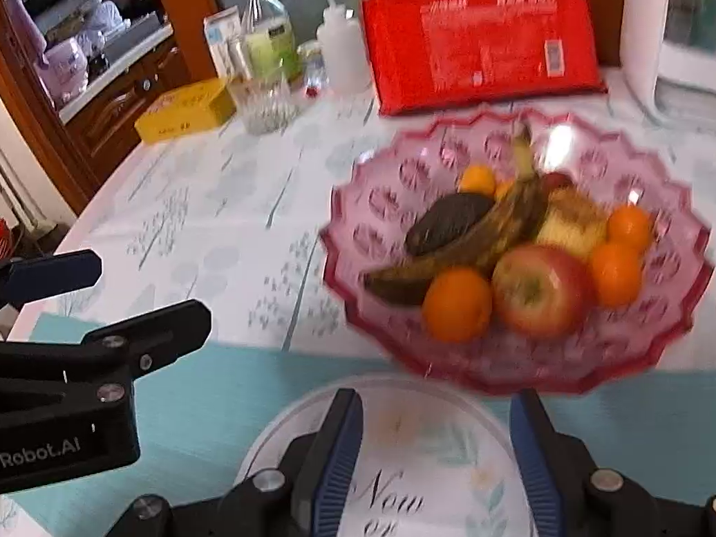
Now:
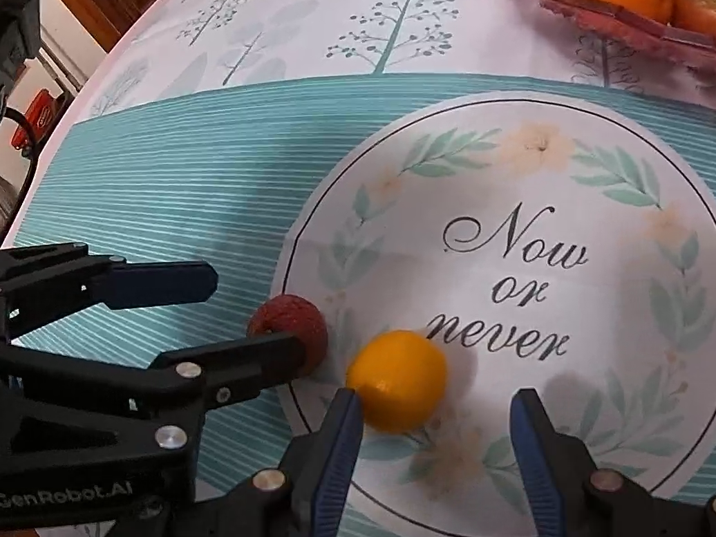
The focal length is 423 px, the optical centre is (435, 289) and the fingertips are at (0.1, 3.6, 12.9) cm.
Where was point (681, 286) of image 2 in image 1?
[487, 520]
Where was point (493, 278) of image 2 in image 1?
[364, 520]
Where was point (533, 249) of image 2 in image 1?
[389, 501]
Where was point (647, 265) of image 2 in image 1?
[464, 507]
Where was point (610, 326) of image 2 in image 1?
out of view
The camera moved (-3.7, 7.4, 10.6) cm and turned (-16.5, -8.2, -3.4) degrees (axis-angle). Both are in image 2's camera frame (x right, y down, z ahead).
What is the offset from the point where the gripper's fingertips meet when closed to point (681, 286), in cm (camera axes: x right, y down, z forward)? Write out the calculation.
Match in image 1: (487, 520)
Lens distortion: too large to triangulate
Depth ≈ 14.7 cm
Right of the camera ≈ 9.7 cm
Down from the camera ≈ -0.1 cm
Offset = (right, down, depth) - fingertips = (9.7, -0.1, 14.7) - (0.1, 3.6, 12.9) = (9.6, -3.7, 1.8) cm
Between the fingers? no
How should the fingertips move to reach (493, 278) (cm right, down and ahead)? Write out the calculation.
Match in image 1: (364, 520)
Lens distortion: too large to triangulate
Depth ≈ 16.4 cm
Right of the camera = (x - centre x) · depth / focal length = (493 - 435) · 16.4 / 423 = 2.2 cm
Down from the camera = (y - centre y) · depth / focal length = (278 - 289) · 16.4 / 423 = -0.4 cm
Offset = (right, down, depth) - fingertips = (2.2, -0.4, 16.4) - (0.1, 3.6, 12.9) = (2.1, -4.0, 3.5) cm
Between the fingers? no
